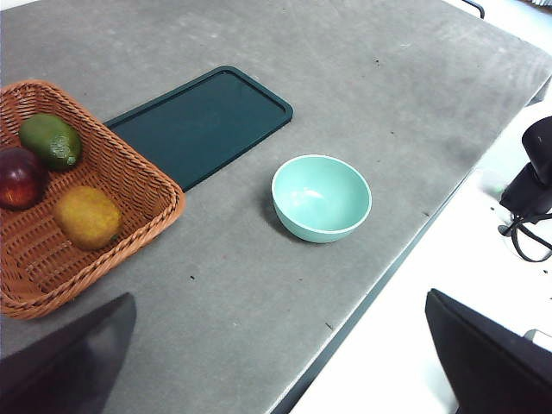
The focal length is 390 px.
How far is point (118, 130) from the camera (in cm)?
54.8
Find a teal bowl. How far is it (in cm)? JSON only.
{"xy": [321, 196], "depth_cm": 50.9}
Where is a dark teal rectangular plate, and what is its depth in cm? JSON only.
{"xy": [198, 127], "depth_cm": 57.2}
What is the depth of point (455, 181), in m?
0.578
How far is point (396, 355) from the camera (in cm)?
41.3
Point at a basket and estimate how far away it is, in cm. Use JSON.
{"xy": [45, 271], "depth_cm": 40.8}
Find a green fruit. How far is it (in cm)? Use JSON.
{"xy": [45, 134], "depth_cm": 44.9}
